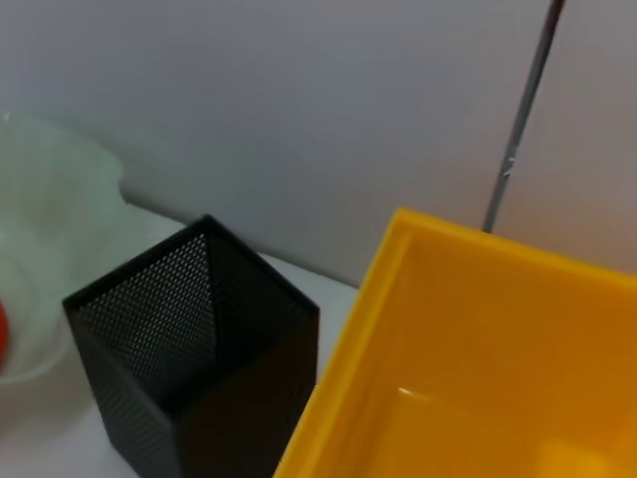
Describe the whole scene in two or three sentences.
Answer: A black mesh holder stands empty on a white surface, next to a large yellow-orange plastic container that fills the lower right. At the left edge is a pale, translucent item with a bit of red showing beside it. Behind them is a plain light grey wall or panel with a thin dark line running down it.
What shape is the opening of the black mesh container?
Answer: Its opening is roughly square, with four straight sides.
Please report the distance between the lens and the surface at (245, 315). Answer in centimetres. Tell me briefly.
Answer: Estimated at 33.8 cm.
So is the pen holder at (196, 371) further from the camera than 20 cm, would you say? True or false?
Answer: True
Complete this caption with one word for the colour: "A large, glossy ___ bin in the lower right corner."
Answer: Yellow
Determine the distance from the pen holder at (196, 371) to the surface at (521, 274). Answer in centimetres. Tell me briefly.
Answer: Estimated: 17.0 cm.
